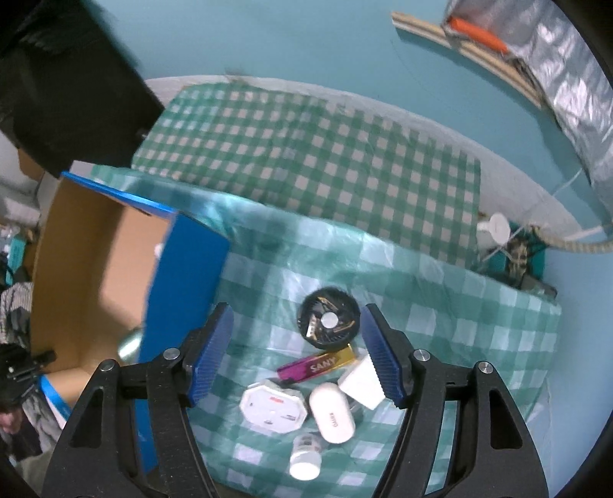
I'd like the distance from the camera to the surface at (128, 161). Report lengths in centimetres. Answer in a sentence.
The surface at (128, 161) is at a depth of 87.7 cm.
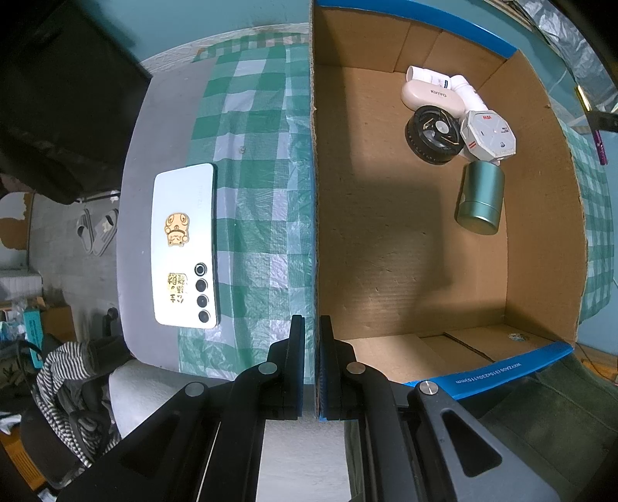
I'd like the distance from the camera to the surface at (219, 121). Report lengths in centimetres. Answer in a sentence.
The surface at (219, 121) is at a depth of 20.7 cm.
